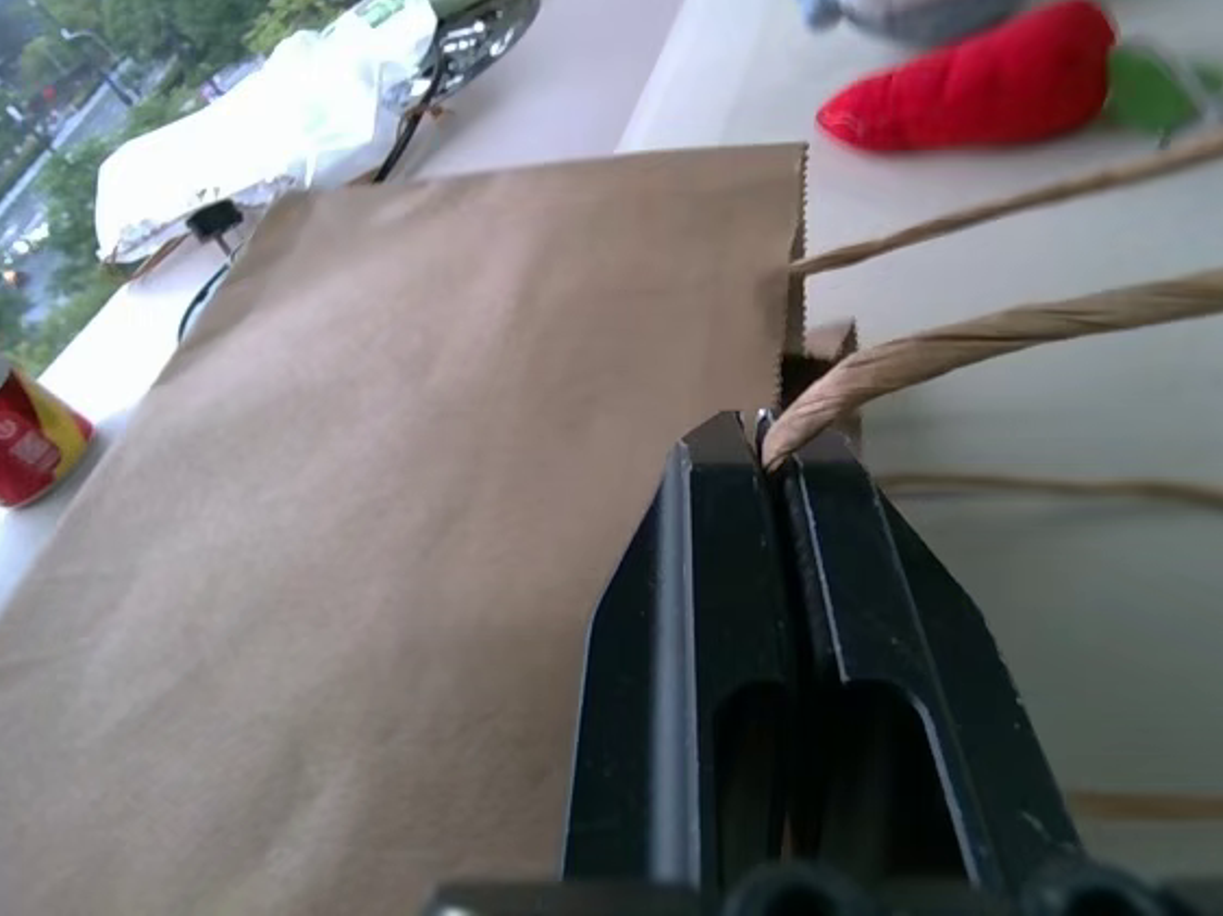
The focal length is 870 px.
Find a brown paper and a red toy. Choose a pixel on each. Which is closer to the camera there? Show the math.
Brown paper: at (283, 660), depth ≈ 12.5 cm
Red toy: at (1028, 79), depth ≈ 25.5 cm
Depths: 12.5 < 25.5
Closer to the camera: brown paper
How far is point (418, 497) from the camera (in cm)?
14.1
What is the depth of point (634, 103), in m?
0.425
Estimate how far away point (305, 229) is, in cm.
21.8
